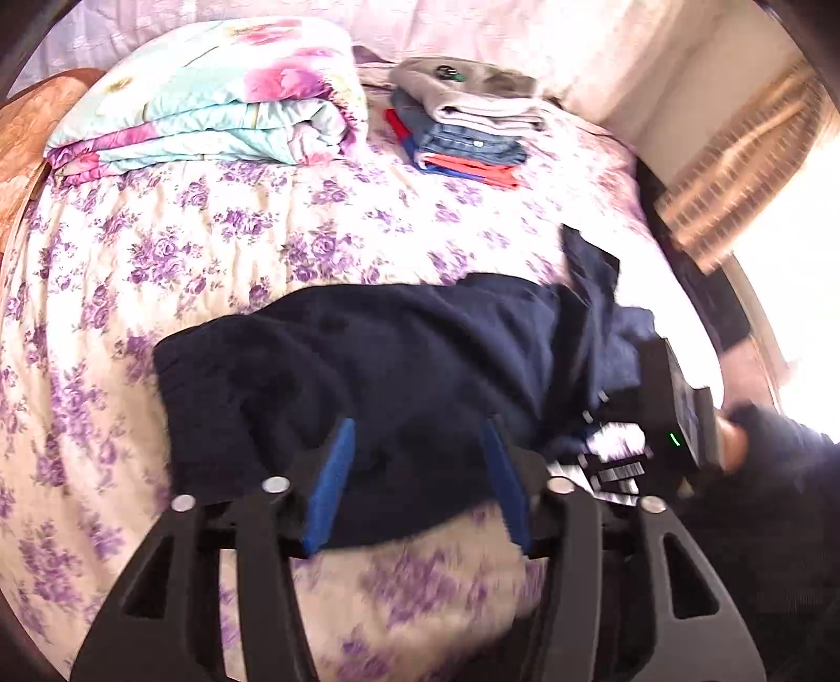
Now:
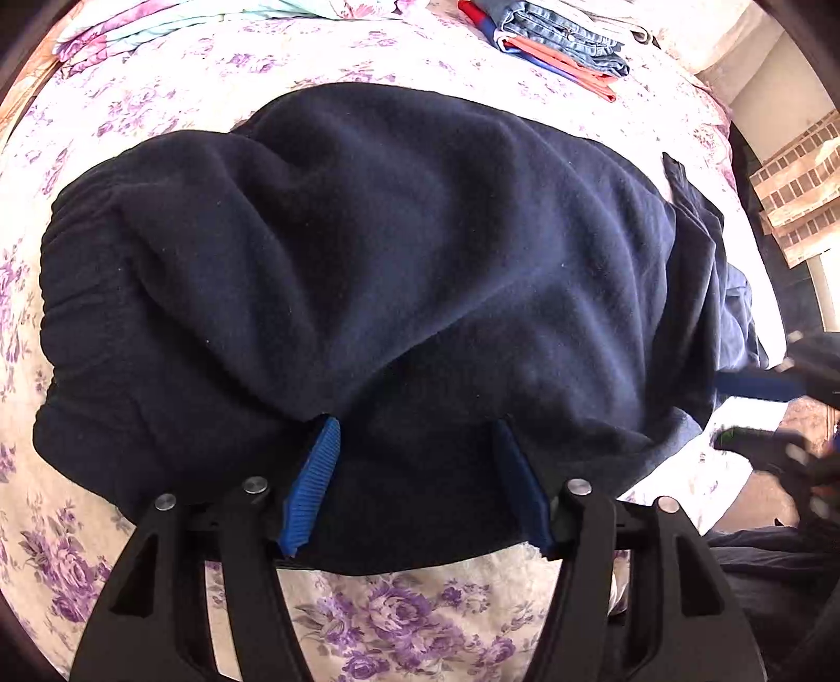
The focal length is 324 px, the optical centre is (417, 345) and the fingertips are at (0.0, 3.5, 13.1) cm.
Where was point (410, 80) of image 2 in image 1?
[361, 240]
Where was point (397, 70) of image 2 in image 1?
[351, 230]
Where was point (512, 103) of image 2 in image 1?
[433, 232]
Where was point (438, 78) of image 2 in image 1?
[380, 226]
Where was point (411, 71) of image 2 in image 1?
[361, 228]
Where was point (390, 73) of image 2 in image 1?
[346, 234]
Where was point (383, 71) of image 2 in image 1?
[342, 232]
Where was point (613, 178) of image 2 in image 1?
[496, 305]
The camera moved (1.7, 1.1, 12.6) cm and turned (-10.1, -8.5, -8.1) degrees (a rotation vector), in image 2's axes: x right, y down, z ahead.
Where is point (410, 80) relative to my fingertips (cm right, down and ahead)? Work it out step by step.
Match in image 1: (361, 240)
Lens distortion: too large to triangulate
Depth by eye: about 17.5 cm
Right of the camera: about -0.5 cm
Down from the camera: about -19.2 cm
From the fingertips = (right, down, depth) - fingertips = (-0.5, -19.2, 17.5) - (0.0, 3.5, 13.1) = (-0.5, -22.7, 4.4) cm
Between the fingers? no
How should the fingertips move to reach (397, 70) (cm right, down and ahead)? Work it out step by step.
Match in image 1: (351, 230)
Lens distortion: too large to triangulate
Depth by eye: about 17.5 cm
Right of the camera: about -1.5 cm
Down from the camera: about -20.5 cm
From the fingertips = (right, down, depth) - fingertips = (-1.5, -20.5, 17.5) - (0.0, 3.5, 13.1) = (-1.5, -24.0, 4.4) cm
Between the fingers? no
